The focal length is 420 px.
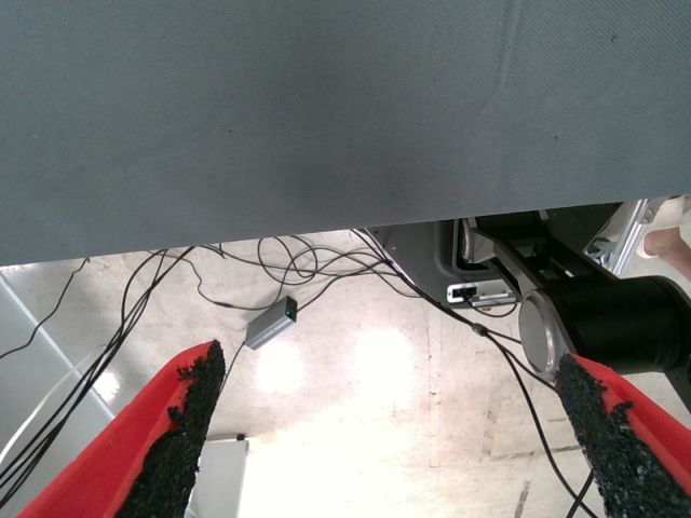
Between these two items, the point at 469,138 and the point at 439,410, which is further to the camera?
the point at 439,410

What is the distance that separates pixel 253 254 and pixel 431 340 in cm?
77.6

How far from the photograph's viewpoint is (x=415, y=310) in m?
1.549

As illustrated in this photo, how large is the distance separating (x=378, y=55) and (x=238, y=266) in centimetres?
126.3

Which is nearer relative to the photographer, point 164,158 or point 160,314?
point 164,158

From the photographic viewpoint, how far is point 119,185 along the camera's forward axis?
0.209 meters

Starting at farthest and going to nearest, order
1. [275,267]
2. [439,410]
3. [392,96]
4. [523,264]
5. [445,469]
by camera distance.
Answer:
[445,469], [439,410], [275,267], [523,264], [392,96]

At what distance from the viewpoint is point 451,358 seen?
5.706 ft

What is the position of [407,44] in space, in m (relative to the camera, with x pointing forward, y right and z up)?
(0.177, 0.023, 0.093)

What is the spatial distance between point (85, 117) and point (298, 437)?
211.3 centimetres

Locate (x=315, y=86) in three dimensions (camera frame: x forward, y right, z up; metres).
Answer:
(0.186, -0.016, 0.078)

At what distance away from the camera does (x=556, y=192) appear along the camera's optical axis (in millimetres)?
226

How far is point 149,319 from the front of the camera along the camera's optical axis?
1.521m

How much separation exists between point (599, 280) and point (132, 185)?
1.834 ft

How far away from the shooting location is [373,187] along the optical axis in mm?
219

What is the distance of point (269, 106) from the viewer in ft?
0.623

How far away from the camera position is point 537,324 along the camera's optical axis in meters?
0.542

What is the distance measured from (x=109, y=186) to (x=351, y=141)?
0.123m

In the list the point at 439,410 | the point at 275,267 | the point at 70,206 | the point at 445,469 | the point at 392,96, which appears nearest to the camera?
the point at 392,96

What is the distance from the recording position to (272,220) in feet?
0.746

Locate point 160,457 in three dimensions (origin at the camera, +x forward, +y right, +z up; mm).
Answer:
(68, -31, -32)

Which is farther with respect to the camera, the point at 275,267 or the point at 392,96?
the point at 275,267

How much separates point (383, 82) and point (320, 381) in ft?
5.650
